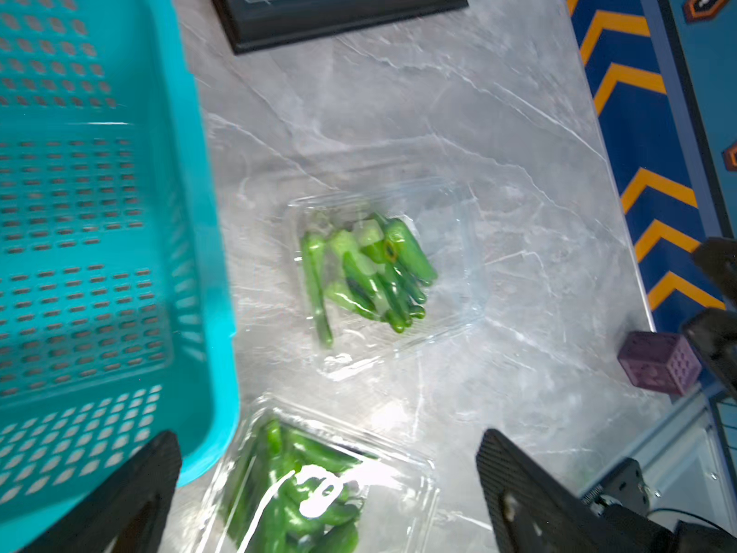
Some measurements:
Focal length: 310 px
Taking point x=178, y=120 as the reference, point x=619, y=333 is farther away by 34 cm.
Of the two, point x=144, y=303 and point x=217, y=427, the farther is point x=144, y=303.
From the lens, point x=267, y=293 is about 27 cm away.
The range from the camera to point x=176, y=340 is 23 cm.
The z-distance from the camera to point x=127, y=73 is 19 cm.
